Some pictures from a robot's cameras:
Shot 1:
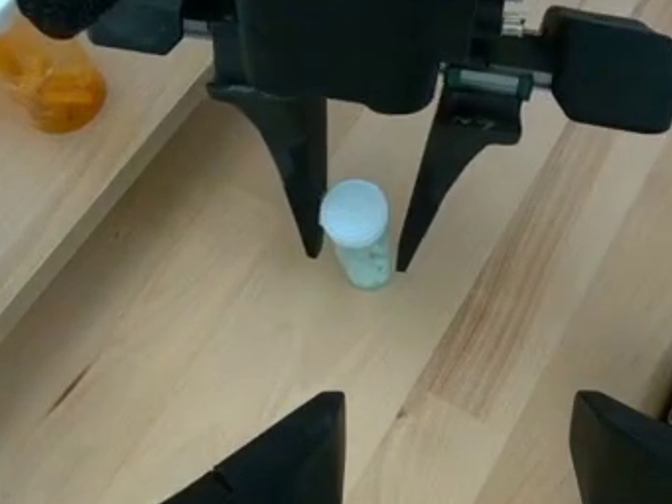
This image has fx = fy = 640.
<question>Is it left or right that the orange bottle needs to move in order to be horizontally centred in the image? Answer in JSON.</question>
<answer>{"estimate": "right"}</answer>
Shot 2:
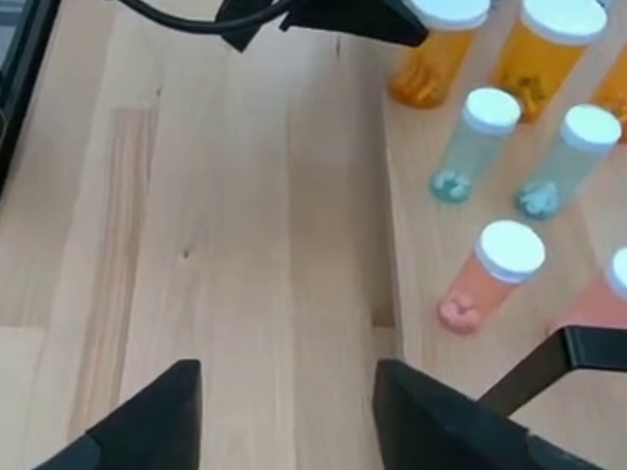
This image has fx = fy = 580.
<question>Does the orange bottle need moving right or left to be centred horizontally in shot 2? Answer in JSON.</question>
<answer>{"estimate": "left"}</answer>
